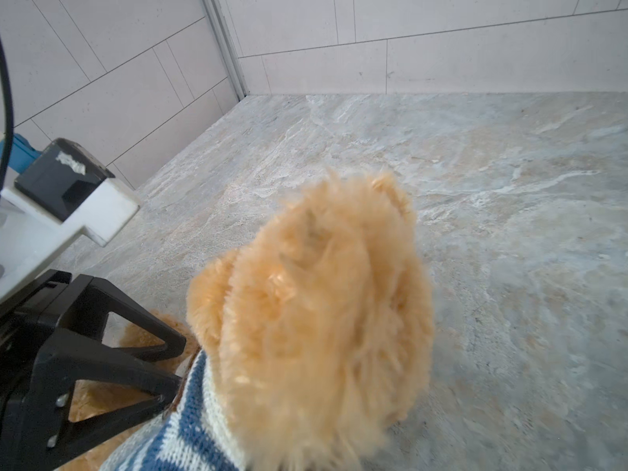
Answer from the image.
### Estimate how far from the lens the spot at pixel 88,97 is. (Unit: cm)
Close to 48.2 cm.

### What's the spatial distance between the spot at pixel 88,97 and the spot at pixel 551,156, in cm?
About 73.6 cm apart.

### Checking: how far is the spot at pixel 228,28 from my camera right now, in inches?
Depth: 25.5 in.

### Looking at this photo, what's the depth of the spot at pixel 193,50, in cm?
The spot at pixel 193,50 sits about 62.5 cm away.

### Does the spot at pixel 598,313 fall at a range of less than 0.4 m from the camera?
yes

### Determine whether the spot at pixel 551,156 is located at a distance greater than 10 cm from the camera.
yes

